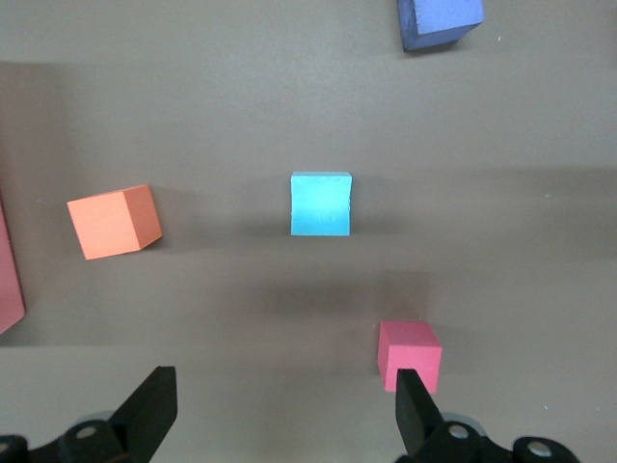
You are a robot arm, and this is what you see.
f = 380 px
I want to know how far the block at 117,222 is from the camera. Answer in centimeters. Approximately 37.3 cm.
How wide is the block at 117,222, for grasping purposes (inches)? Somewhere near 3.2 in.
